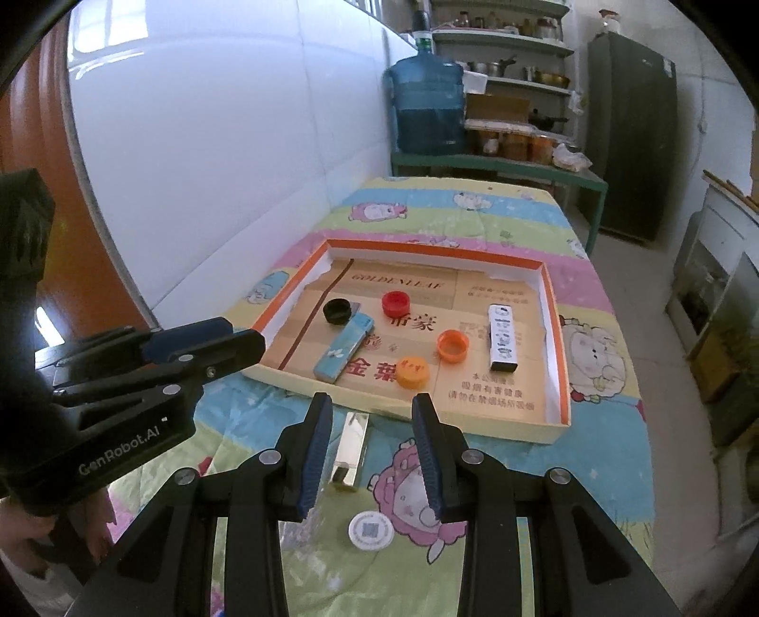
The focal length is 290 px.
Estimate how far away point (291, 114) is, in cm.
40.1
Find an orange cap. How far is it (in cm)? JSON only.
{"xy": [451, 341], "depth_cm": 27.2}
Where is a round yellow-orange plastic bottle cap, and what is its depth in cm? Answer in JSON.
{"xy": [412, 371], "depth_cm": 24.7}
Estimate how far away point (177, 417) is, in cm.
7.9
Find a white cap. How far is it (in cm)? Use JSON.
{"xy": [370, 530], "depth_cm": 15.8}
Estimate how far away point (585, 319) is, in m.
0.284
